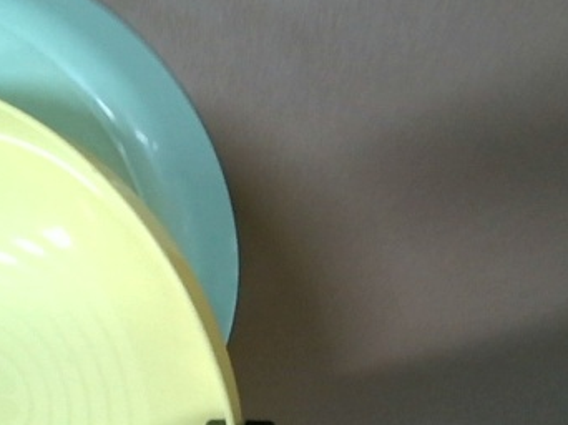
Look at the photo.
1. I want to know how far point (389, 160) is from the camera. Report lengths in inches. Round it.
about 7 in
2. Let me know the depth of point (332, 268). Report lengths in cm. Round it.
about 19 cm
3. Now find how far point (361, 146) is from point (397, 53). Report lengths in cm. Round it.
about 3 cm
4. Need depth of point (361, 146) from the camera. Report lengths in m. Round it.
about 0.18 m
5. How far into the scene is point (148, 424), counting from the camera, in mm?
about 181 mm
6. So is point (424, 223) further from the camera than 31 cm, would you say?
no
